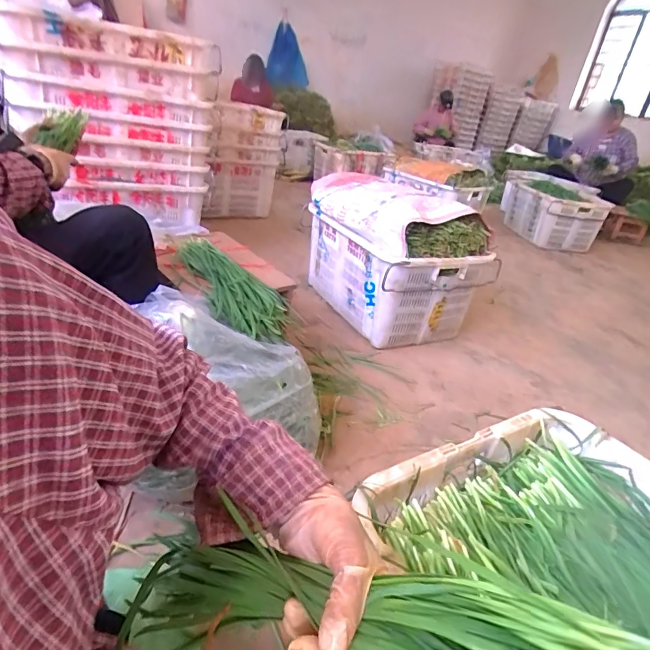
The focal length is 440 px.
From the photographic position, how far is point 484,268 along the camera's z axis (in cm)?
154.8

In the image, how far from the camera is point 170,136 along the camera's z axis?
1819mm

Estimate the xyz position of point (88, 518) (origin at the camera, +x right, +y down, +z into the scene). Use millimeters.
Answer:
(-126, 103, 233)

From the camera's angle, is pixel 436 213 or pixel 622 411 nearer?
pixel 436 213

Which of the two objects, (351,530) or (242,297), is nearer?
(351,530)

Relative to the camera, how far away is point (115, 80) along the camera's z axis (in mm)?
1622

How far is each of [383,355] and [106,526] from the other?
1362mm

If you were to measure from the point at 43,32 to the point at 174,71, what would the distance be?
43.5cm

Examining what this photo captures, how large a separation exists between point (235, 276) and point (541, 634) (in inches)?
42.69

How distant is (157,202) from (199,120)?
1.270ft

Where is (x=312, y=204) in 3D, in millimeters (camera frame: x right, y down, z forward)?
(-51, -507, 1844)

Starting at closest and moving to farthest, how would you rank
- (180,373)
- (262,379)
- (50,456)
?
(50,456) → (180,373) → (262,379)

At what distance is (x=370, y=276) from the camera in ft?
4.940

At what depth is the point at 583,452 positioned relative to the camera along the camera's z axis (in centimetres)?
70.2

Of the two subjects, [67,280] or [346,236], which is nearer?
[67,280]

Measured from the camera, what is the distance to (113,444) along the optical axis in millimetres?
278

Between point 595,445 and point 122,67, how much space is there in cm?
189.7

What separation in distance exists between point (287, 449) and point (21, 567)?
0.645 feet

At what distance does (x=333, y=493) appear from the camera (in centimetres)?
34.6

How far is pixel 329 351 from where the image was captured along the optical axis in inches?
60.76

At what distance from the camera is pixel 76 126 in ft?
3.791

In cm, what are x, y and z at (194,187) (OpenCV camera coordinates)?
(-57.4, -60.2, 192.1)

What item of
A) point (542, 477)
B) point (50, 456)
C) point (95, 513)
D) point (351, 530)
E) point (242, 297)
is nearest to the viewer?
point (50, 456)
